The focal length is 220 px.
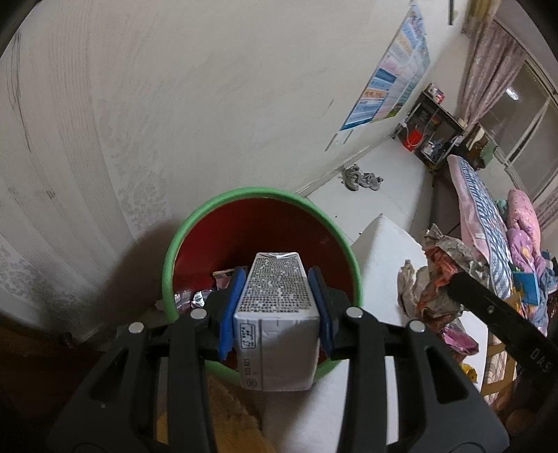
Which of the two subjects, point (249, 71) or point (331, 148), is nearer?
point (249, 71)

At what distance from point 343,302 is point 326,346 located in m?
0.023

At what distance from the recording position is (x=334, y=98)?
1.604ft

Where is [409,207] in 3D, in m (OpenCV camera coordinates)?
(0.958, -0.084, 1.359)

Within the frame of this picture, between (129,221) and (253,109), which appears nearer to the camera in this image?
(129,221)

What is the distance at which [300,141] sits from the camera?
546 millimetres

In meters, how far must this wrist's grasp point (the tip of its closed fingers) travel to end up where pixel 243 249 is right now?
0.254

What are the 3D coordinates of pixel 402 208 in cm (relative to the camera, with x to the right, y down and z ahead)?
(86.1, -6.7, 130.8)

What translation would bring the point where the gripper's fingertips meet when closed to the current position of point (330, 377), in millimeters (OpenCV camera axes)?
(63, 154, 67)

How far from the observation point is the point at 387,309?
279 millimetres

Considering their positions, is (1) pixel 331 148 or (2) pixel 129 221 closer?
(2) pixel 129 221

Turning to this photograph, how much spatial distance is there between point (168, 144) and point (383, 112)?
1193 millimetres

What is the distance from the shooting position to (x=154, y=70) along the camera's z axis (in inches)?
5.92

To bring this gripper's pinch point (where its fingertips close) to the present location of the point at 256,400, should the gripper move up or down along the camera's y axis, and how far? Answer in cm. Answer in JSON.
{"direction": "down", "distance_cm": 20.4}

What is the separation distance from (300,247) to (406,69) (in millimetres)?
1056

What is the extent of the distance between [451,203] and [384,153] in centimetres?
82.6

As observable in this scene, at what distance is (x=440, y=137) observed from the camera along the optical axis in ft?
6.615

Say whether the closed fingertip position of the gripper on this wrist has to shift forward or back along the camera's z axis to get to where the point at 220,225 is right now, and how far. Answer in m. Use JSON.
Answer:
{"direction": "forward", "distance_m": 0.159}

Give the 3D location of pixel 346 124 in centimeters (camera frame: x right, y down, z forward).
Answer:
(25.4, -34.8, 71.1)

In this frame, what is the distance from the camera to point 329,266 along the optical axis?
30.0 centimetres

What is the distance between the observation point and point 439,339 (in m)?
0.052

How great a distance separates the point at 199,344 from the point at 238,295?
0.037m

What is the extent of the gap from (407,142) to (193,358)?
110.06 inches

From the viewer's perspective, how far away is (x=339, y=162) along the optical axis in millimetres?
1096

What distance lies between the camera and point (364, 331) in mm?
64

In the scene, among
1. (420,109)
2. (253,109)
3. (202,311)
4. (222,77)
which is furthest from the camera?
(420,109)

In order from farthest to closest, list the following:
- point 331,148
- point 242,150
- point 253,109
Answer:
point 331,148 → point 242,150 → point 253,109
